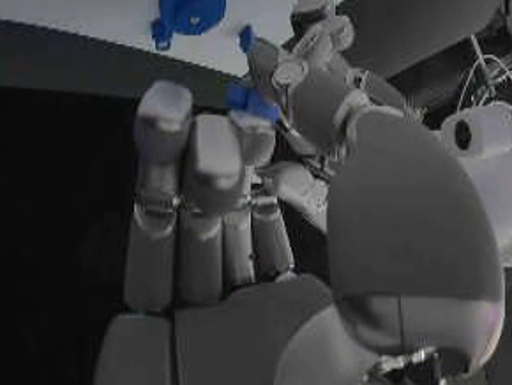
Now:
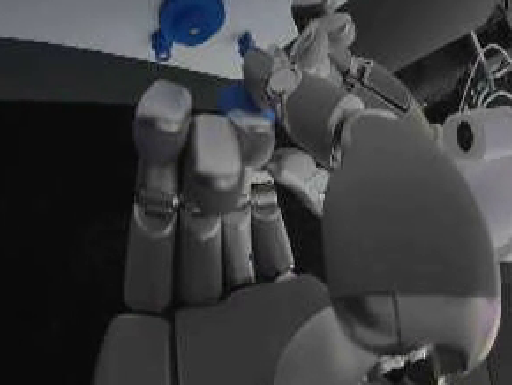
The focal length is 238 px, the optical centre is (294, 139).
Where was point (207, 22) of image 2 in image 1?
[208, 12]
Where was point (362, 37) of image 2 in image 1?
[362, 39]
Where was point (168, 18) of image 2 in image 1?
[169, 6]
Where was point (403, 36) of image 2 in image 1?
[403, 37]
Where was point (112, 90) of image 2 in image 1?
[110, 81]
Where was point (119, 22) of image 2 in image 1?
[119, 9]
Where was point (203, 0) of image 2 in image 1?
out of view
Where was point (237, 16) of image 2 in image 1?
[238, 8]
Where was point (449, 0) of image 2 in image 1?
[450, 2]
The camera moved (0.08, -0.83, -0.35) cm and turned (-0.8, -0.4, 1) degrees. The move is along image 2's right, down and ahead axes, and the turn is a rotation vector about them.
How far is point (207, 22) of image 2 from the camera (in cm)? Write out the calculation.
Match in image 1: (208, 12)
Lens distortion: too large to triangulate
Depth by eye ~ 19.3 cm
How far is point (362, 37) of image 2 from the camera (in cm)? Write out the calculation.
Match in image 1: (362, 39)
Lens distortion: too large to triangulate
Depth by eye ~ 38.3 cm
